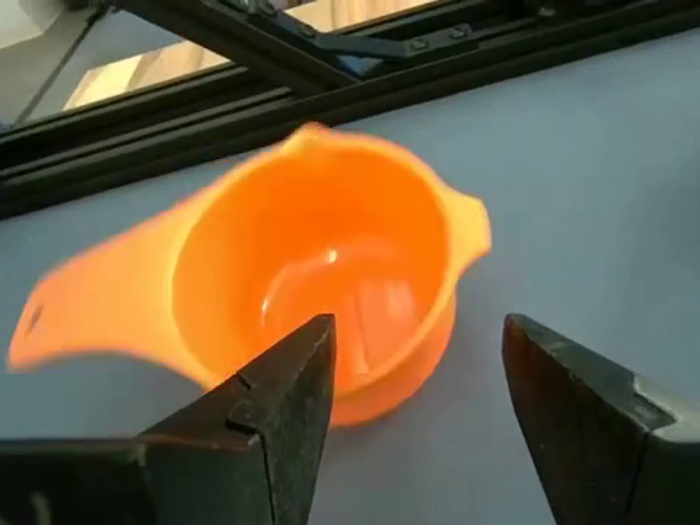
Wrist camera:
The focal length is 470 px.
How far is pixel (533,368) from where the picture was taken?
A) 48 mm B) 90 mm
B) 90 mm
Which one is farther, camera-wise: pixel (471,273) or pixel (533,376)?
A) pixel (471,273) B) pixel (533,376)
A) pixel (471,273)
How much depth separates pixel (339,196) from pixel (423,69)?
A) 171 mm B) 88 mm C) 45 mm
B) 88 mm
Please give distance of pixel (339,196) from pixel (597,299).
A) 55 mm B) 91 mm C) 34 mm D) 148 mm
B) 91 mm
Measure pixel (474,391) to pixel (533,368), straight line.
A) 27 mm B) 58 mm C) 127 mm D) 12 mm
B) 58 mm
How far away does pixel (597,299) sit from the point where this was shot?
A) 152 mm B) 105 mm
A) 152 mm
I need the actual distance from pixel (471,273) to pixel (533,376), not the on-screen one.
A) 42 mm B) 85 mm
B) 85 mm
